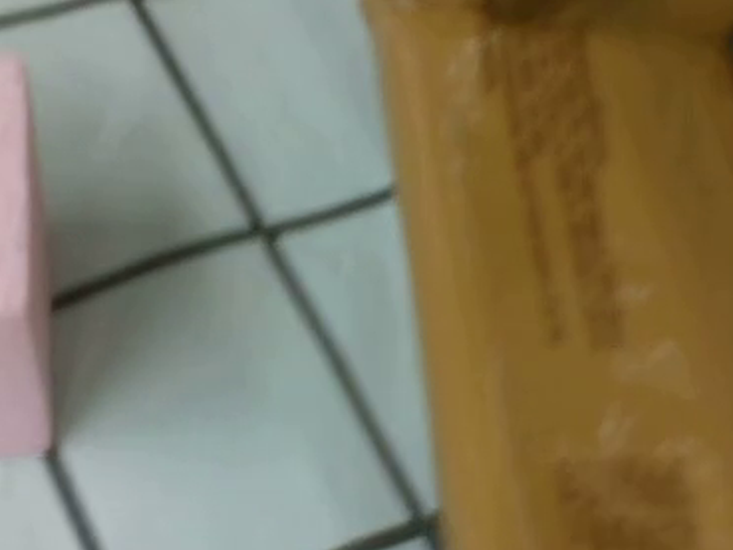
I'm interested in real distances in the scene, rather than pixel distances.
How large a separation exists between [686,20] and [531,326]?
0.060 metres

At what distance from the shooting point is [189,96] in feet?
0.605

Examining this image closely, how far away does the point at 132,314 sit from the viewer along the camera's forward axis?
162 mm

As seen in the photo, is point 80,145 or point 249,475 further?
point 80,145

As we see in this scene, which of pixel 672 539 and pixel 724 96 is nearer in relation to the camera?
pixel 672 539

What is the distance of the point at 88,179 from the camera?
0.566 ft

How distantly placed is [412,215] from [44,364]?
5.6 cm

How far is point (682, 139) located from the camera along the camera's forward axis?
17.9cm

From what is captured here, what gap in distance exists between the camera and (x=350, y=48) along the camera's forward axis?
0.196 m

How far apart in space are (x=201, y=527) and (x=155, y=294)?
3.4 centimetres

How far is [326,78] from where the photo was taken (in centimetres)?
19.2

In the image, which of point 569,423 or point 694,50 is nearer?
point 569,423

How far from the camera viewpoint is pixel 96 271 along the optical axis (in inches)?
6.47

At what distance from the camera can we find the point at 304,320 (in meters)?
0.167

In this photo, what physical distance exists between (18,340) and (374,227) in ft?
0.217

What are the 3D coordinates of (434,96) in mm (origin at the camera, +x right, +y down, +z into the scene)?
(10, -25, 175)

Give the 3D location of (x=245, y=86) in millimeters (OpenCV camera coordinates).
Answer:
(-19, -29, 188)

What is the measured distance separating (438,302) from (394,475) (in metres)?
0.024

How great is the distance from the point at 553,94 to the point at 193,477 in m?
0.076

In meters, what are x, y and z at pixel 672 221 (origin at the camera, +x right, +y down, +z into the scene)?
(0.042, -0.007, 0.170)

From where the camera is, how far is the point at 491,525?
0.143 metres
